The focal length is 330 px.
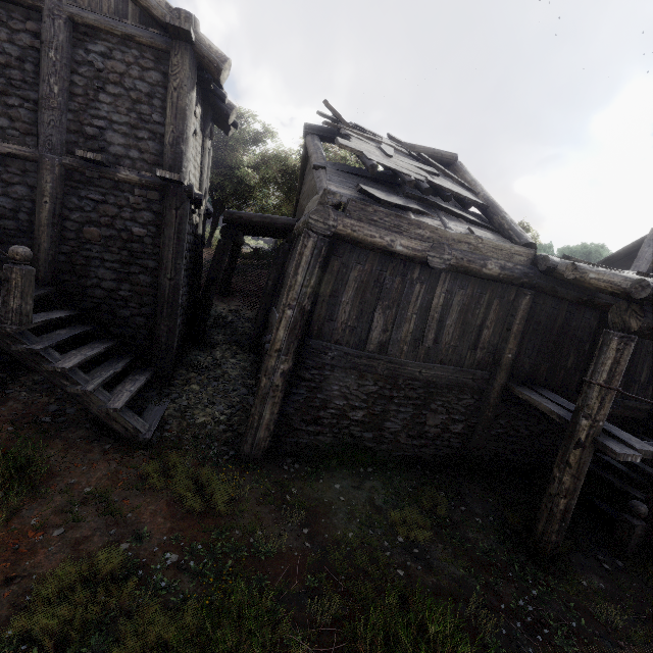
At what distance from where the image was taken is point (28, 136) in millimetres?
6816

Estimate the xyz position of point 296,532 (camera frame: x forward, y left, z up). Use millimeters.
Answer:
(5195, 479, -3271)

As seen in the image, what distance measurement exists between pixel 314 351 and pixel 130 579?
425 centimetres

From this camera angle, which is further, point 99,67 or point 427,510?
point 99,67

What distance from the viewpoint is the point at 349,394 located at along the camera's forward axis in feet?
22.7

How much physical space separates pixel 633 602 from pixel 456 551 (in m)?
2.77

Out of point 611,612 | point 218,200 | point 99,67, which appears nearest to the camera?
point 611,612

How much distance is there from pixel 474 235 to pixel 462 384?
3.27m

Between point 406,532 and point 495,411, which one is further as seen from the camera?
point 495,411

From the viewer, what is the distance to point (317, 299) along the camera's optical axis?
21.4 ft

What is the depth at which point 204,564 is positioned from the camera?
4266 millimetres

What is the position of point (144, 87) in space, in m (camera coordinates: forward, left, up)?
(7.11, 3.97, 5.21)

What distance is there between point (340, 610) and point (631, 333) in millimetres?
6043

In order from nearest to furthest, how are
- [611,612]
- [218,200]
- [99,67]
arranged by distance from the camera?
1. [611,612]
2. [99,67]
3. [218,200]

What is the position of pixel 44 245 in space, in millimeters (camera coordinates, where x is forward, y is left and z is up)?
(7082, 6119, 1759)

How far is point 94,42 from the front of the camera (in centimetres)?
682

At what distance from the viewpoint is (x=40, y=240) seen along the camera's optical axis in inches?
277

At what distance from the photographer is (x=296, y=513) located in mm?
5539

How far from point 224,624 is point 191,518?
77.6 inches

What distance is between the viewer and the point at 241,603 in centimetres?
379

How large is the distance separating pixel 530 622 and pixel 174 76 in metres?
11.6

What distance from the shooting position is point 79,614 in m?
3.39
